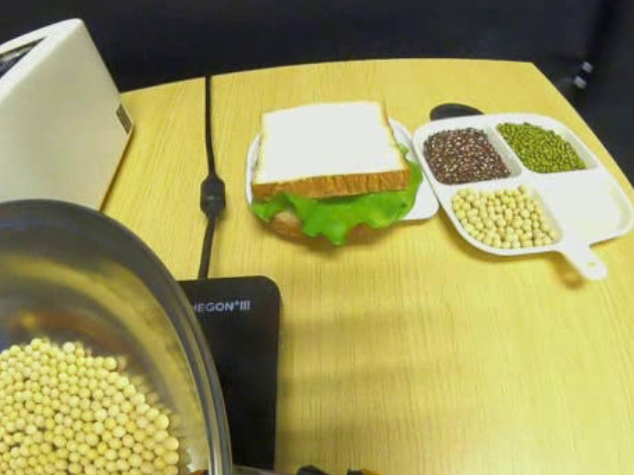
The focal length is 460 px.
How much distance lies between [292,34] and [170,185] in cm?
38.7

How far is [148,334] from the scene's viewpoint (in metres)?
0.174

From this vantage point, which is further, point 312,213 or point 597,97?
point 597,97

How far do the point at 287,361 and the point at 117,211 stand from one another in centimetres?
22.6

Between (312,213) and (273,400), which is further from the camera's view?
(312,213)

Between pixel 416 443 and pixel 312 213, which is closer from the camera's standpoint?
pixel 416 443

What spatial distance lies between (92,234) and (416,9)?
62.9 cm

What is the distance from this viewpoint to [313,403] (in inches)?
9.21

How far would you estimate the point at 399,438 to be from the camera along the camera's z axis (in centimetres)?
21.5

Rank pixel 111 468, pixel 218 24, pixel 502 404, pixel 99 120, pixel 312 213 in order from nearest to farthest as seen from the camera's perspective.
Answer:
pixel 111 468 → pixel 502 404 → pixel 312 213 → pixel 99 120 → pixel 218 24

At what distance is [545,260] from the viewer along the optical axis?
0.286 m

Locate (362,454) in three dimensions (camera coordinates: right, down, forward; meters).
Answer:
(0.026, 0.128, 0.211)

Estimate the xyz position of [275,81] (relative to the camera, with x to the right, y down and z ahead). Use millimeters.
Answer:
(-44, -210, 500)

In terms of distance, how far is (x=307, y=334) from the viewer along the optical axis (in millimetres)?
267

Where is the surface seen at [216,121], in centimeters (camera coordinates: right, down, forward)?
(-10.3, -14.0, 45.1)

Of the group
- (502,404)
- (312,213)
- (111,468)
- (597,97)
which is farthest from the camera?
(597,97)

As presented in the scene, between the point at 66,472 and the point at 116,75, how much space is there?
25.98 inches

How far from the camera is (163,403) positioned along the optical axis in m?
0.174

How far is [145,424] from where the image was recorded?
0.560 feet

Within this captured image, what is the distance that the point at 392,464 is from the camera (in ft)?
0.672

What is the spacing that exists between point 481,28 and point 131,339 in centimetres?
71.3

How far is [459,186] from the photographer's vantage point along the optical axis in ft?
1.050

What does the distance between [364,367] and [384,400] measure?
0.084ft
